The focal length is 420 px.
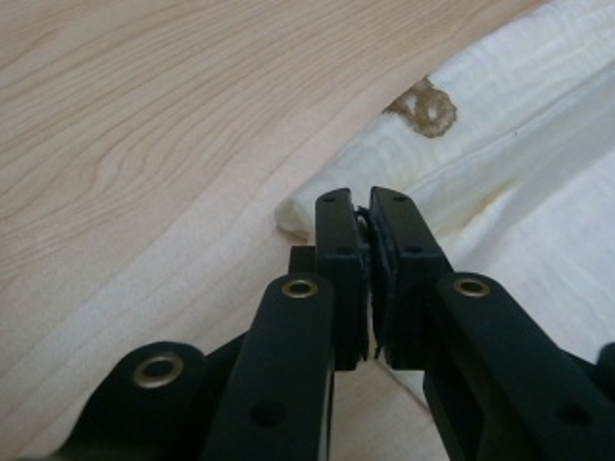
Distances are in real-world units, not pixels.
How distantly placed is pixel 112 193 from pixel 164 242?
2.8 centimetres

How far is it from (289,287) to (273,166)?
84 mm

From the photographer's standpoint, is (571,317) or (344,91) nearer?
(571,317)

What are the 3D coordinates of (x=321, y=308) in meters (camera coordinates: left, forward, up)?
(-0.003, 0.071, -0.013)

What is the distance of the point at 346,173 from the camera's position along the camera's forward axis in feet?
0.47

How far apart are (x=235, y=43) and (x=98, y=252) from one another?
0.10 m

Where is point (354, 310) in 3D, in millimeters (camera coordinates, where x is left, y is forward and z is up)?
(-9, 82, -16)

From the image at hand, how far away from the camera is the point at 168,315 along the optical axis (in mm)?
130

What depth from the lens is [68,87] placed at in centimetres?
16.9

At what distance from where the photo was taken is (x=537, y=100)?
0.515 feet

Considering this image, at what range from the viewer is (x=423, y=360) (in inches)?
3.25

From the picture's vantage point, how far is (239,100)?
0.17 metres

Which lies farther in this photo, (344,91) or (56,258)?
(344,91)

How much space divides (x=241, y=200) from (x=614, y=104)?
156mm

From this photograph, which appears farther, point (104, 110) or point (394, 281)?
point (104, 110)

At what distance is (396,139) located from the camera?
0.491 feet

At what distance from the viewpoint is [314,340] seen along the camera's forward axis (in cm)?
6.3

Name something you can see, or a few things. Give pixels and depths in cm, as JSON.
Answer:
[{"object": "cloth", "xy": [594, 193], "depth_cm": 14.8}]
